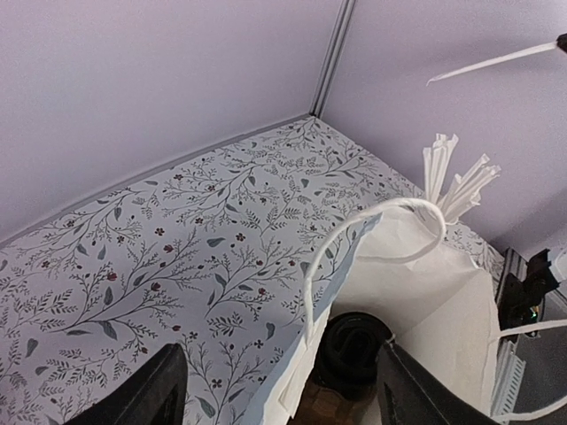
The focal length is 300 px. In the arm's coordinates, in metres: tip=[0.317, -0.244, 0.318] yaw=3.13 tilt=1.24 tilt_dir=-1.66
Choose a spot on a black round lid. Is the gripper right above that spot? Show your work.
Black round lid: pixel (354, 347)
Spot straight below the gripper: (226, 423)
Offset right in the picture: about 0.122 m
Offset up in the picture: about 0.073 m
Picture right, in the arm's axes = (cos(yaw), sin(yaw)) = (cos(3.13), sin(3.13)) = (-1.000, 0.012)
Picture up, in the arm's axes = (-sin(yaw), cos(yaw)) = (-0.012, -1.000)
Move = offset right * picture right + offset up * picture up = 0.122 * (-1.000, 0.012) + 0.073 * (-0.012, -1.000) = (-0.123, -0.072) m
New position = tip + move = (0.317, -0.244) + (-0.123, -0.072) = (0.194, -0.316) m
Length of the move = sqrt((-0.123)^2 + (-0.072)^2) = 0.143 m
Lined up (within 0.02 m)? 0.143 >= 0.02, so no
